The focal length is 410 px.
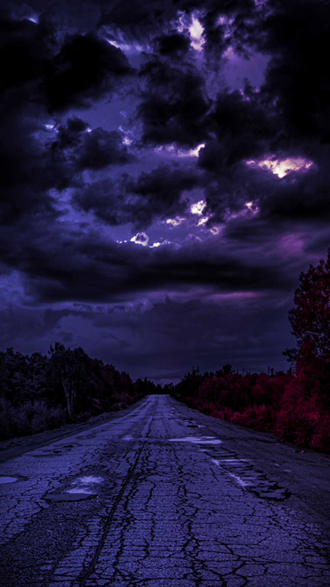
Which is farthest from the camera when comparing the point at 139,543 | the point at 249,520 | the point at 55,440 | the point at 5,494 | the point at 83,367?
the point at 83,367

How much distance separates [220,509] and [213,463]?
3.82 m

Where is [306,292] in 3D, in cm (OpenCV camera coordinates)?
(481, -5, 1380)

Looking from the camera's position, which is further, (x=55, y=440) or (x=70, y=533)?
(x=55, y=440)

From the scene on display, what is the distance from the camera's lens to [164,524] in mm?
4891

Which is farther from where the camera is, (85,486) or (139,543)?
(85,486)

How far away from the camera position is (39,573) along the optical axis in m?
3.58

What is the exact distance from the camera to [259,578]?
3502mm

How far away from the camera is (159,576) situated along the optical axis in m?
3.51

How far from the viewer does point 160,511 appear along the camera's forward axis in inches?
216

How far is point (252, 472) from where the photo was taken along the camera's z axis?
8227 millimetres

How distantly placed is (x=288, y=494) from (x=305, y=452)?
624 centimetres

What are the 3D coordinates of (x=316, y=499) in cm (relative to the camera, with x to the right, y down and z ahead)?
(229, 311, 612)

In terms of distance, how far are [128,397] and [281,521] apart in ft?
228

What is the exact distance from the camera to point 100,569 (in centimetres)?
362

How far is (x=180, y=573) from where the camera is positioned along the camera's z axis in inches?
140

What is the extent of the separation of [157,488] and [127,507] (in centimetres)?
124

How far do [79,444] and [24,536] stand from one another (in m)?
9.00

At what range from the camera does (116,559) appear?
3.86 m

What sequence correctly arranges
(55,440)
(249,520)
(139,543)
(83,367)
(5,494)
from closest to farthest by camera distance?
(139,543) → (249,520) → (5,494) → (55,440) → (83,367)

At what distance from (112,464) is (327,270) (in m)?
9.16

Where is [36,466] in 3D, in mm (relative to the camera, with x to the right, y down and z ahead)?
(-2842, 3817, 8961)

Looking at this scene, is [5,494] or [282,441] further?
[282,441]
